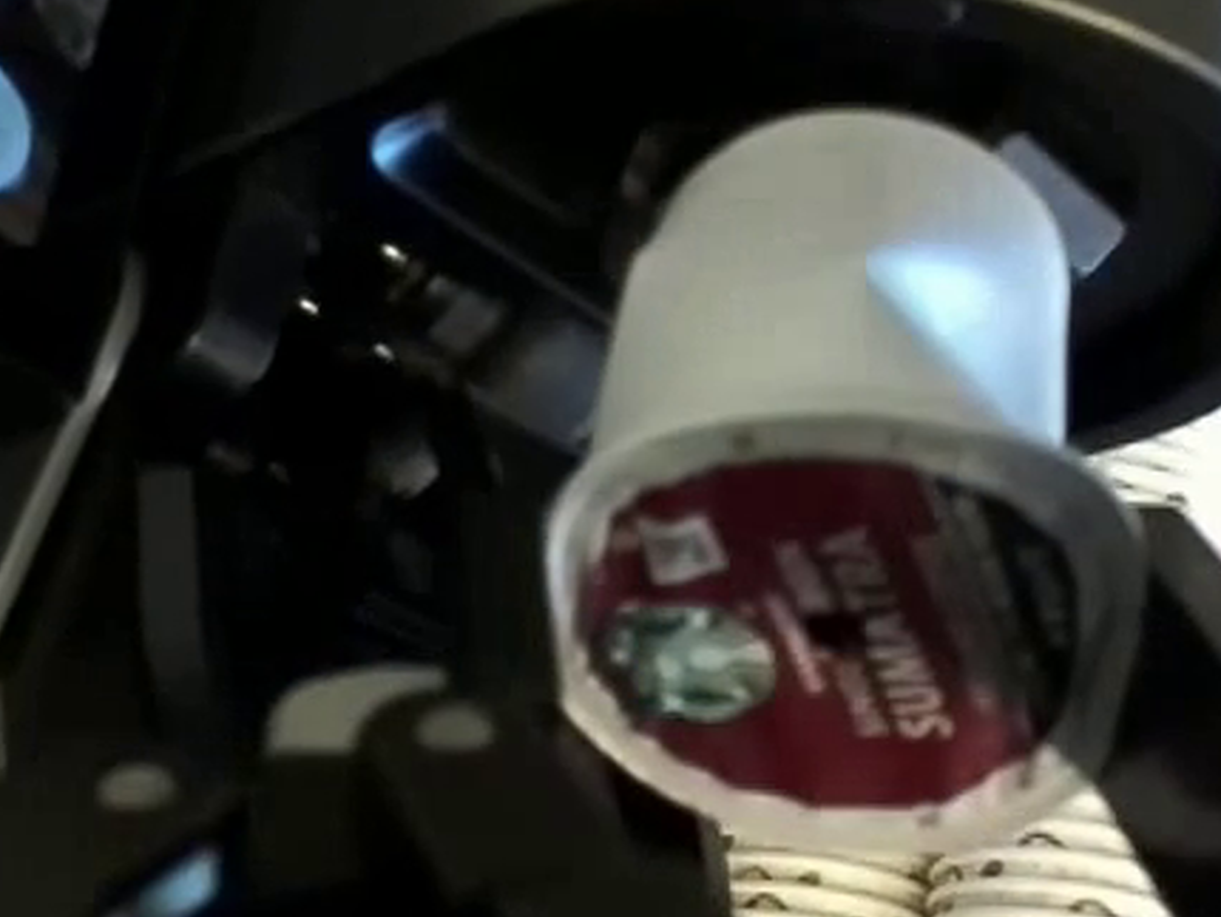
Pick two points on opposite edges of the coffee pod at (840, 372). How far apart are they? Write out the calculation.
True span: about 6.3 cm
Edge pixels: (840, 109), (840, 853)
Span in the image = 853 - 109 = 744 px
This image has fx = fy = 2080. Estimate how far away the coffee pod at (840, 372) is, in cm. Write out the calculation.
Depth = focal length * true span / span in the image = 2080 * 6.3 / 744 = 17.6 cm
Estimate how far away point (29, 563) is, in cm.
25.2
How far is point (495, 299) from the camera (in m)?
0.28
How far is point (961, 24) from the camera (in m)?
0.21
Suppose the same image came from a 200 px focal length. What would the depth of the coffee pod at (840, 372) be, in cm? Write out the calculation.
Depth = focal length * true span / span in the image = 200 * 6.3 / 744 = 1.7 cm
